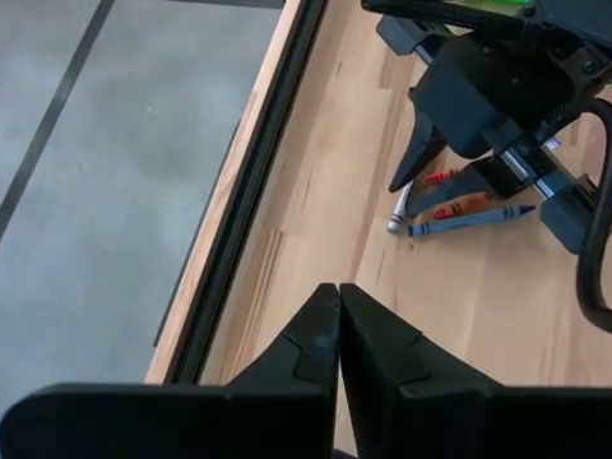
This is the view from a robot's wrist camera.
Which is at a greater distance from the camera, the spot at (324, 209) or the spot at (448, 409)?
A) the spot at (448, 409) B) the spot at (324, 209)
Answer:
B) the spot at (324, 209)
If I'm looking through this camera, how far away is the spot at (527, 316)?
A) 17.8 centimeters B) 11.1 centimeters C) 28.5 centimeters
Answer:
C) 28.5 centimeters
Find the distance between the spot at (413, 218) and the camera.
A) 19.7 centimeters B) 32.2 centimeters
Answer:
B) 32.2 centimeters
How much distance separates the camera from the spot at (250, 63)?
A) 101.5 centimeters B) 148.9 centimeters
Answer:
B) 148.9 centimeters
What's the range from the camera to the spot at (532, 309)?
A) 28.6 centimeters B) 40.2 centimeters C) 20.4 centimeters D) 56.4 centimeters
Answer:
A) 28.6 centimeters
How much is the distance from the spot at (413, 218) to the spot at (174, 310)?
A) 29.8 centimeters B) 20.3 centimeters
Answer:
B) 20.3 centimeters
